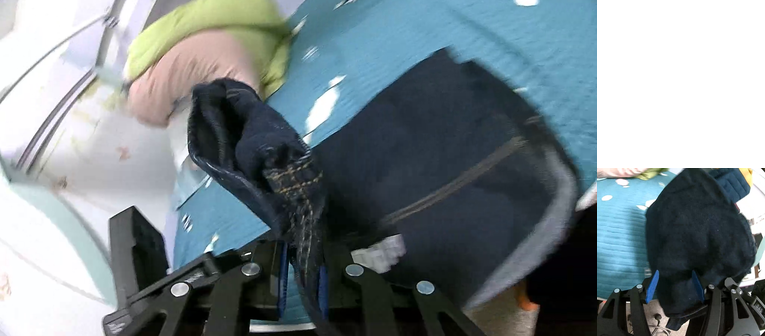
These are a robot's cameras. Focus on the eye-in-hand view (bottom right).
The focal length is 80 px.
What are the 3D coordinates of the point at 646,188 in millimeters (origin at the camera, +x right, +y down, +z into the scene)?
(-169, -329, 285)

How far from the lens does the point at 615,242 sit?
0.156m

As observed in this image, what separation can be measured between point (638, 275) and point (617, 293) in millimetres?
130

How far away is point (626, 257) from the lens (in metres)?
0.168

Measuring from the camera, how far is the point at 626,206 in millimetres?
203

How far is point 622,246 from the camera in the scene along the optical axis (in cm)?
16.7

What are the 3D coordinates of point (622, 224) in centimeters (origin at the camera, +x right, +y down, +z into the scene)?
(-17.2, -8.3, 18.1)

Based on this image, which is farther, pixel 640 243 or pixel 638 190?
pixel 638 190

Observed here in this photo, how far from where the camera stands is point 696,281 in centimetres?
9.8

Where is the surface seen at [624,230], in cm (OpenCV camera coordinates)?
(-16.2, -6.2, 18.0)

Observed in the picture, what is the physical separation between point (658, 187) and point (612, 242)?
0.418 metres

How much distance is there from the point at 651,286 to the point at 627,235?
7.07 inches

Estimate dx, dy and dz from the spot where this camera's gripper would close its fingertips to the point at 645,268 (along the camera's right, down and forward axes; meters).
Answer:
(-0.083, 0.008, 0.062)

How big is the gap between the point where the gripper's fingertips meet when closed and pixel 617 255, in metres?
0.151

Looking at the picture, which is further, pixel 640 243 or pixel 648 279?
pixel 640 243

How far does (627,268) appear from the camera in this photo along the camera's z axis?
0.162 m

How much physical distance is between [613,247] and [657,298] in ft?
0.607

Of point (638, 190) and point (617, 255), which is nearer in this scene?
point (617, 255)

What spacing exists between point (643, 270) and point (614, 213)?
213 mm

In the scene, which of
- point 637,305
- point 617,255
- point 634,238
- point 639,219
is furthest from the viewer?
point 639,219

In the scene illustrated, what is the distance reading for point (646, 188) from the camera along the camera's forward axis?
28.6 cm

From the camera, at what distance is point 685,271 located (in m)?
0.128

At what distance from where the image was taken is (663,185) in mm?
380

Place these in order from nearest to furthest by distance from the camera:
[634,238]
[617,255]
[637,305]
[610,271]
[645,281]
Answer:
[637,305]
[645,281]
[610,271]
[617,255]
[634,238]

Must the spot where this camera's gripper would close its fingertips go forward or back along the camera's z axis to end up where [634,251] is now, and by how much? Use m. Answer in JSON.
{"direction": "forward", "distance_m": 0.056}

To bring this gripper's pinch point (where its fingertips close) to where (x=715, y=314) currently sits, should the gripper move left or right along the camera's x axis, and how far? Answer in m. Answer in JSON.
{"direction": "right", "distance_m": 0.038}
